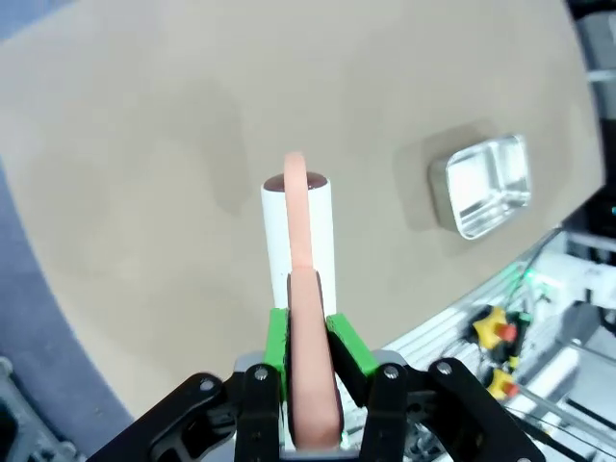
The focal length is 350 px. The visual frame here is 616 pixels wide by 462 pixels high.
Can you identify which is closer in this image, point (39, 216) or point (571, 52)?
point (39, 216)

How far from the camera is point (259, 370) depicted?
114mm

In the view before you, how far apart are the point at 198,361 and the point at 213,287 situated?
10.4 cm

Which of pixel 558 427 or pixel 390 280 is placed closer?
pixel 390 280

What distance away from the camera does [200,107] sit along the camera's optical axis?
0.37m

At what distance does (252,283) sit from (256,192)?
0.368ft

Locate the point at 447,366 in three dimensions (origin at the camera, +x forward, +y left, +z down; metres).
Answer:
(0.112, -0.050, 0.046)

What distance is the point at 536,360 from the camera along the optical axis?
3.096 feet

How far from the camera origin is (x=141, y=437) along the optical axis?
0.08 metres

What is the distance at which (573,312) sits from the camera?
999 millimetres

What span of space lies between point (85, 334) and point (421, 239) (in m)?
0.48

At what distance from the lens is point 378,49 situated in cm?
43.3

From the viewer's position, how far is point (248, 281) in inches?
16.72

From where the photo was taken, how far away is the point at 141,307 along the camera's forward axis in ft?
1.26

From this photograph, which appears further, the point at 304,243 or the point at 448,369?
the point at 304,243

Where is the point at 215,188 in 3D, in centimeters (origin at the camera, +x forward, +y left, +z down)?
(39.3, 10.6, -5.6)

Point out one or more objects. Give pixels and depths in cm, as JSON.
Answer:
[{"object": "table", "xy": [144, 144], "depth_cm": 35.7}, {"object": "pan", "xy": [481, 185], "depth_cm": 53.2}, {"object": "roller", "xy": [298, 231], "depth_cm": 18.3}]

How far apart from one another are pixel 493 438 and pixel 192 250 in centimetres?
37.1
